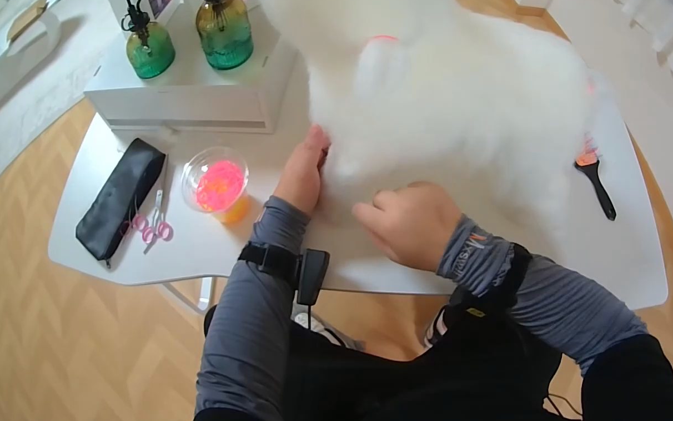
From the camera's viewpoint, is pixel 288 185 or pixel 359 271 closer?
pixel 288 185

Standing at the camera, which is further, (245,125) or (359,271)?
(245,125)

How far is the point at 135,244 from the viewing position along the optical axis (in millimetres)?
481

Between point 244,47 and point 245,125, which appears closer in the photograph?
point 244,47

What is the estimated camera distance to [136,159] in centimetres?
51.7

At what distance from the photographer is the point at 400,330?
1.125 metres

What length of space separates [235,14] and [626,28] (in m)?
1.969

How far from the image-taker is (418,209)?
343 millimetres

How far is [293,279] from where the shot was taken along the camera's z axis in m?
0.410

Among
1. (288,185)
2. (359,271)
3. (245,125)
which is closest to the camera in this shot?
(288,185)

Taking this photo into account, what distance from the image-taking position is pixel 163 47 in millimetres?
442

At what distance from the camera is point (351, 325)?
3.788 feet

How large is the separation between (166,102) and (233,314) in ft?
1.144

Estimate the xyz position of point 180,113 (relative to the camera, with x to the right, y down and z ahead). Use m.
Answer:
(-0.263, -0.150, 0.507)

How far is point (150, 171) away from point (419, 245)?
1.462 feet

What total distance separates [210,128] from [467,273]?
47.1cm

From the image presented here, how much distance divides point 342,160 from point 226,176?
0.170m

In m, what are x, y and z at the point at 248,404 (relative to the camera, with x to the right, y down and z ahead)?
(-0.102, 0.202, 0.312)

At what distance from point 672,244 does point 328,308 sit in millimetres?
1710

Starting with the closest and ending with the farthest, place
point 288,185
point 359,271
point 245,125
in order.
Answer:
point 288,185
point 359,271
point 245,125

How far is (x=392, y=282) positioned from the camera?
1.497 feet

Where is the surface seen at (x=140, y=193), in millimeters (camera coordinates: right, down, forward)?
(-336, -22, 511)

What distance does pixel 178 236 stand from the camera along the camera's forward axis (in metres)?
0.486
